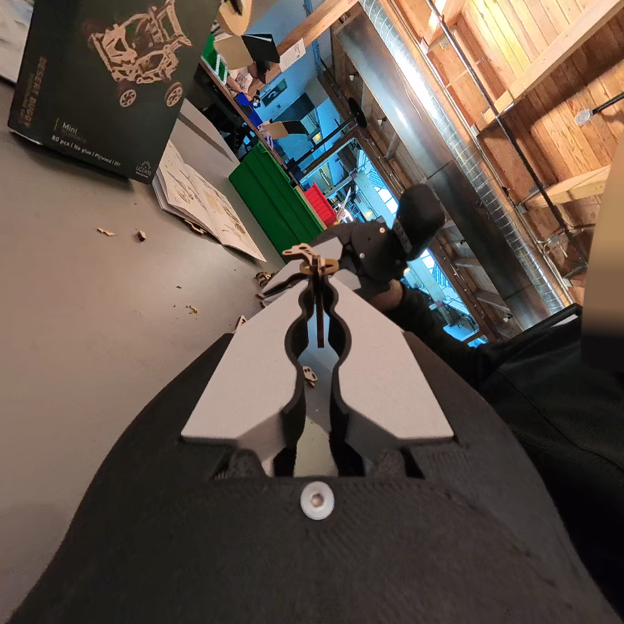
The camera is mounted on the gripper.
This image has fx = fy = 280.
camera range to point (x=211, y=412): 70 millimeters
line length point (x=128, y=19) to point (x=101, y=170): 103 millimeters
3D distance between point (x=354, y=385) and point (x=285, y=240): 538 millimeters
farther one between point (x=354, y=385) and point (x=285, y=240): point (x=285, y=240)
